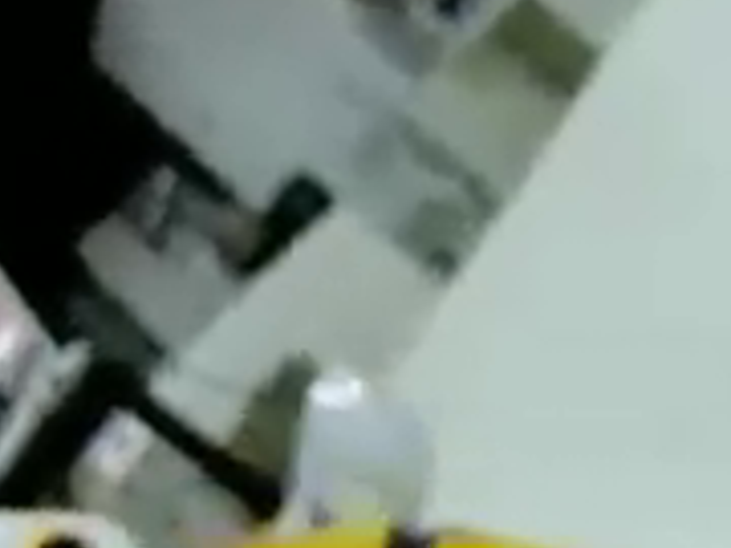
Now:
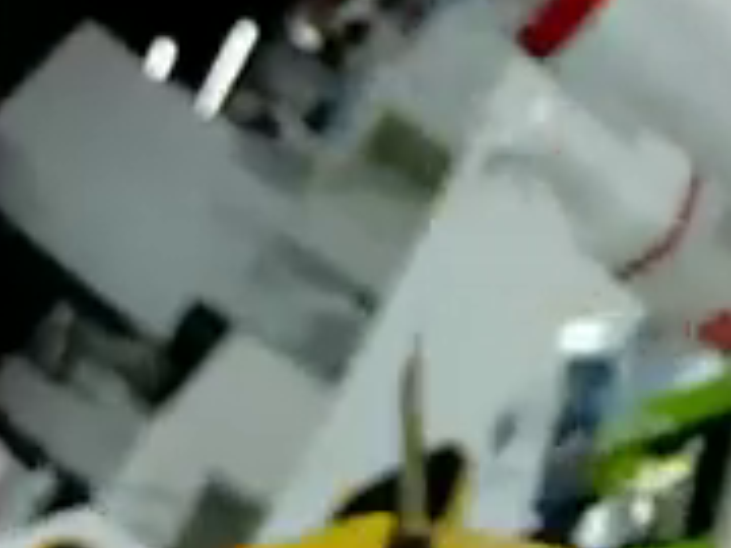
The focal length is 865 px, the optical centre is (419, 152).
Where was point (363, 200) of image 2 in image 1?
[490, 87]
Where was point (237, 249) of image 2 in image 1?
[350, 126]
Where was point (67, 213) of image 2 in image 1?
[177, 76]
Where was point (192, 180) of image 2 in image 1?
[312, 54]
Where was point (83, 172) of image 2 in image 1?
[199, 36]
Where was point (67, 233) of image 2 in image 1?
[175, 97]
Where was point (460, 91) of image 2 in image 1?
out of view
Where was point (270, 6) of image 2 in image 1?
out of view
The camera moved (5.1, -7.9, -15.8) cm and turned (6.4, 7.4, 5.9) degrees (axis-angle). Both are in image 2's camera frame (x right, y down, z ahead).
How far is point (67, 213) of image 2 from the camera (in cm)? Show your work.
In image 1: (177, 76)
Lens distortion: too large to triangulate
Depth by eye ≈ 440.6 cm
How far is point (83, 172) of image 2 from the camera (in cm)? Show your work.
In image 1: (199, 36)
Lens distortion: too large to triangulate
Depth by eye ≈ 444.2 cm
